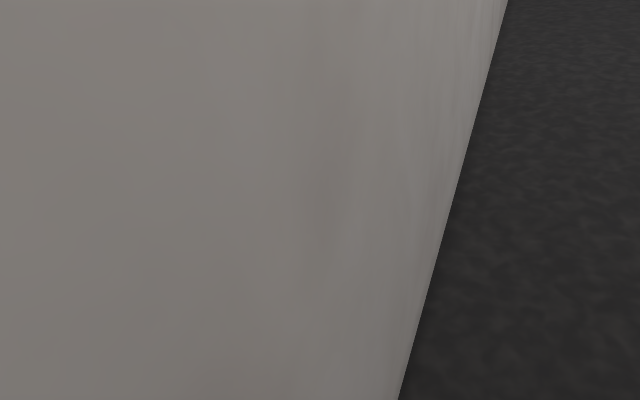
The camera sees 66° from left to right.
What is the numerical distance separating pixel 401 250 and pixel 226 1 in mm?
577

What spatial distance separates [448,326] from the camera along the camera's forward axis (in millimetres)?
1003

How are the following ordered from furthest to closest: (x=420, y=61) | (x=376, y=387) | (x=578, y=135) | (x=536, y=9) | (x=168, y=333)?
(x=536, y=9) → (x=578, y=135) → (x=420, y=61) → (x=376, y=387) → (x=168, y=333)

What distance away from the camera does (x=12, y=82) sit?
6.62 inches

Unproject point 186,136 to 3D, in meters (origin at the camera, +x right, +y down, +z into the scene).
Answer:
(-0.070, -0.033, 0.258)

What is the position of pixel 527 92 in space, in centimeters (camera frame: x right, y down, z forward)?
(78.1, -40.5, 184.3)

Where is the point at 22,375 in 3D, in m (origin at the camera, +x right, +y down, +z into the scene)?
(-0.111, 0.065, 0.183)

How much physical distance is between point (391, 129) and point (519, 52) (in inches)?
71.46

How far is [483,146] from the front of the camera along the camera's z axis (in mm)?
1566

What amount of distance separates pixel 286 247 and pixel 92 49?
0.729ft

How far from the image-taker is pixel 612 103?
1681 mm

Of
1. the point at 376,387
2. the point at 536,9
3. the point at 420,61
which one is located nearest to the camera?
the point at 376,387

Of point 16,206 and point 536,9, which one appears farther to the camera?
point 536,9

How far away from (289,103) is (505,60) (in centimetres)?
202.3

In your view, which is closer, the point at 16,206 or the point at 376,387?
the point at 16,206

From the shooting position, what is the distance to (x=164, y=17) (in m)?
0.23

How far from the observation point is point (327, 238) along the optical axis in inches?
18.47

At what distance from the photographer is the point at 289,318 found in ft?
1.33

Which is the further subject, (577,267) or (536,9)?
(536,9)

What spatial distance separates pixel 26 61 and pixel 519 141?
1579mm

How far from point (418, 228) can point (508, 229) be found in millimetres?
424

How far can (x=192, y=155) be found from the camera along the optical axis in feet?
0.87

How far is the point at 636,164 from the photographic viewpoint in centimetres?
137.2
